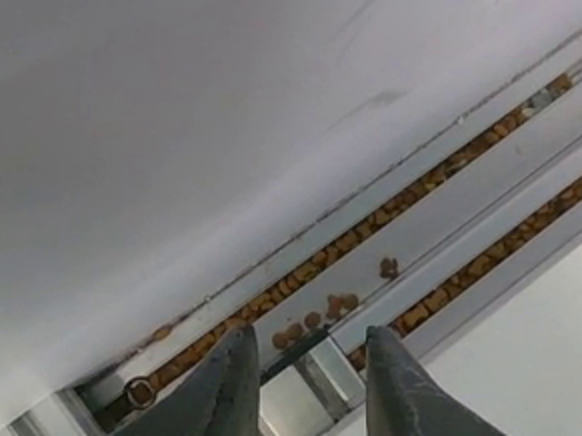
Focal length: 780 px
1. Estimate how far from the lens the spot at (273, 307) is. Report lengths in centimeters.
around 33.4 cm
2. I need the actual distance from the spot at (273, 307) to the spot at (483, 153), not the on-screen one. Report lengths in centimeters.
around 11.9 cm
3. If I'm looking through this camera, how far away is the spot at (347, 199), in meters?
around 0.341 m
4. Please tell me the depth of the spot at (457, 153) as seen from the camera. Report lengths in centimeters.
around 35.3 cm
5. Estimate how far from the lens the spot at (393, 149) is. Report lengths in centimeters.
around 32.3 cm
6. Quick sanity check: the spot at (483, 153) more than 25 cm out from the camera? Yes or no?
yes
